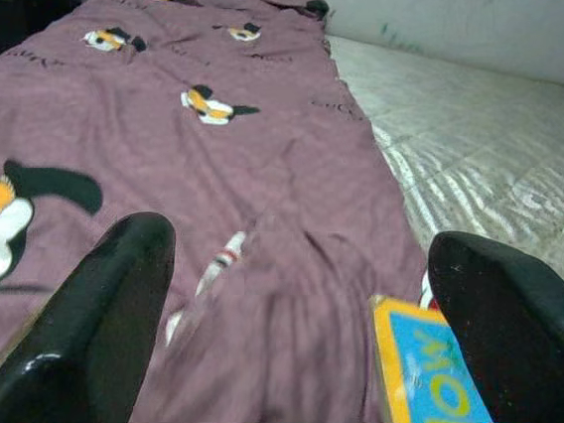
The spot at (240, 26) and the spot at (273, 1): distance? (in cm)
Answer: approx 23.7 cm
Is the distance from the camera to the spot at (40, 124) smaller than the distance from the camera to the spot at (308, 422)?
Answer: no
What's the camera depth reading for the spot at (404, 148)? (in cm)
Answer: 72.7 cm, roughly.
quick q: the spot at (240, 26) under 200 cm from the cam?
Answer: yes
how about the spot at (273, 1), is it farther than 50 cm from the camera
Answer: yes
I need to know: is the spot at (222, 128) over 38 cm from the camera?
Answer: yes
